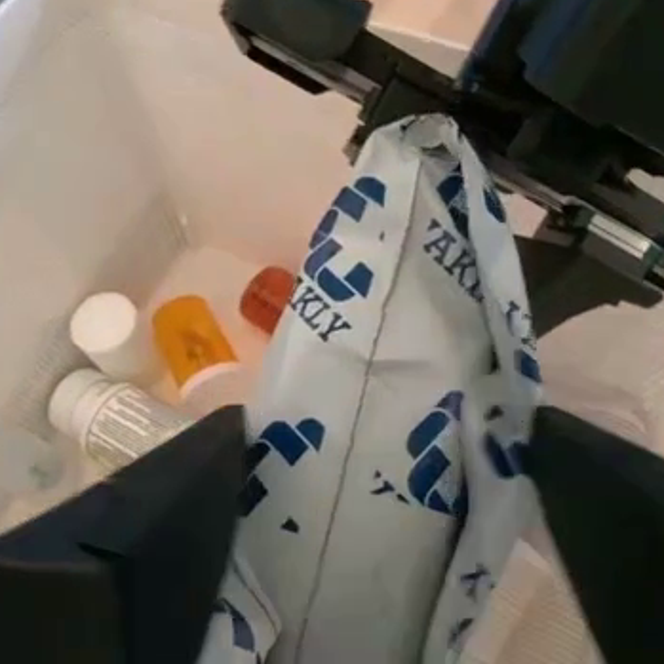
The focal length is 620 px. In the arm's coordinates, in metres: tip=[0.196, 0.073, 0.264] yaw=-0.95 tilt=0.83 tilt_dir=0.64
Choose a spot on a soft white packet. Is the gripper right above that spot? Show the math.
Soft white packet: pixel (394, 417)
Where the gripper would land: (370, 434)
Offset right in the image ~ 0.004 m
Offset up in the image ~ 0.000 m
Image right, in the arm's axes = (cos(yaw), sin(yaw)) = (cos(-0.95), sin(-0.95)) = (0.582, -0.813)
Image up, in the arm's axes = (-sin(yaw), cos(yaw)) = (0.813, 0.582)
Move = offset right * image right + offset up * image up = 0.004 * (0.582, -0.813) + 0.000 * (0.813, 0.582) = (0.002, -0.003) m
Goal = tip + move = (0.196, 0.073) + (0.002, -0.003) = (0.198, 0.070) m
Length of the move = sqrt(0.002**2 + (-0.003)**2) = 0.004 m
Lined up (within 0.02 m)? 0.004 < 0.02, so yes
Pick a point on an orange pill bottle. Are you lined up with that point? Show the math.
Orange pill bottle: pixel (193, 339)
Where the gripper would land: (370, 434)
Offset right in the image ~ -0.096 m
Offset up in the image ~ 0.144 m
Image right, in the arm's axes = (cos(yaw), sin(yaw)) = (cos(-0.95), sin(-0.95)) = (0.582, -0.813)
Image up, in the arm's axes = (-sin(yaw), cos(yaw)) = (0.813, 0.582)
Move = offset right * image right + offset up * image up = -0.096 * (0.582, -0.813) + 0.144 * (0.813, 0.582) = (0.061, 0.162) m
Goal = tip + move = (0.196, 0.073) + (0.061, 0.162) = (0.257, 0.235) m
Length of the move = sqrt(0.061**2 + 0.162**2) = 0.173 m
Lined up (within 0.02 m)? 0.173 >= 0.02, so no
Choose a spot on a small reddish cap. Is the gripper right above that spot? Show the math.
Small reddish cap: pixel (265, 295)
Where the gripper would land: (370, 434)
Offset right in the image ~ -0.050 m
Offset up in the image ~ 0.173 m
Image right, in the arm's axes = (cos(yaw), sin(yaw)) = (cos(-0.95), sin(-0.95)) = (0.582, -0.813)
Image up, in the arm's axes = (-sin(yaw), cos(yaw)) = (0.813, 0.582)
Move = offset right * image right + offset up * image up = -0.050 * (0.582, -0.813) + 0.173 * (0.813, 0.582) = (0.112, 0.141) m
Goal = tip + move = (0.196, 0.073) + (0.112, 0.141) = (0.308, 0.214) m
Length of the move = sqrt(0.112**2 + 0.141**2) = 0.180 m
Lined up (within 0.02 m)? 0.180 >= 0.02, so no
